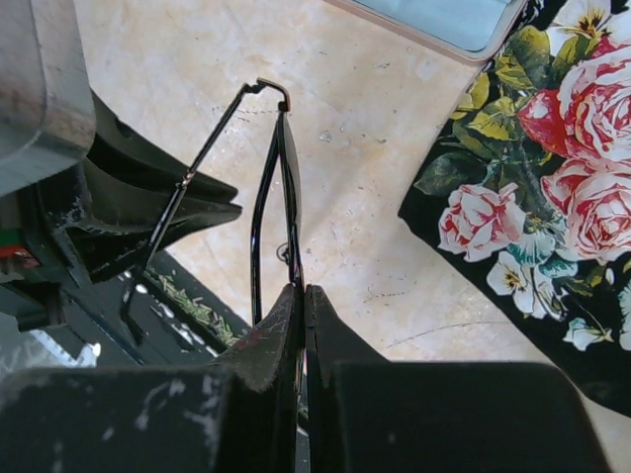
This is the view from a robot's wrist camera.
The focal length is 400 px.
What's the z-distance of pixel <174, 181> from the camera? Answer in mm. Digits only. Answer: 169
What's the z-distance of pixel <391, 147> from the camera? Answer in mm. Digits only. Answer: 292
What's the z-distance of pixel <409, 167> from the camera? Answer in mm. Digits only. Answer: 290
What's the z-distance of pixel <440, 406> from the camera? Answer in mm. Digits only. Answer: 32
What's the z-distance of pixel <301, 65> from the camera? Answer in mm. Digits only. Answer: 301
